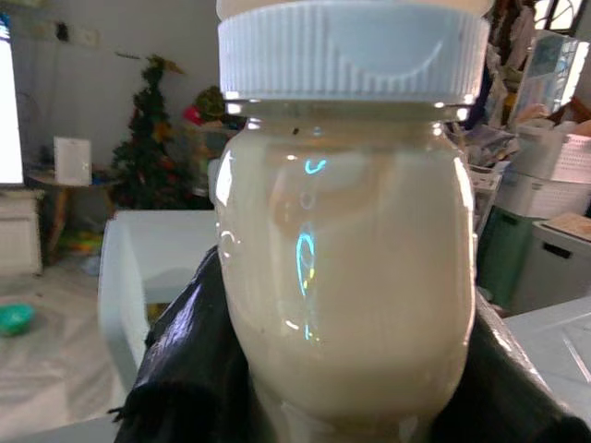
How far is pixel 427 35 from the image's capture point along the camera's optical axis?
0.061m

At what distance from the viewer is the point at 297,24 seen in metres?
0.061

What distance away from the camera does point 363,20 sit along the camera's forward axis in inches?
2.31

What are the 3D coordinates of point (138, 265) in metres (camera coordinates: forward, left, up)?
(0.902, 0.378, -0.113)

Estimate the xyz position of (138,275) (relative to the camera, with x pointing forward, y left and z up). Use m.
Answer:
(0.866, 0.363, -0.132)

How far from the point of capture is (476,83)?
0.230 feet

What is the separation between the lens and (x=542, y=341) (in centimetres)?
36.5

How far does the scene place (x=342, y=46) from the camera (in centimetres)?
6.1

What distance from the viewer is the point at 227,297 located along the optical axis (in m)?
0.062

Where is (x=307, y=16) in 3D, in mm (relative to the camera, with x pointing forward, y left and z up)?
(60, -2, 32)

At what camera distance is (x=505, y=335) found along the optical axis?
6.6 cm

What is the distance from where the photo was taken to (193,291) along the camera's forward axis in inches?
2.45
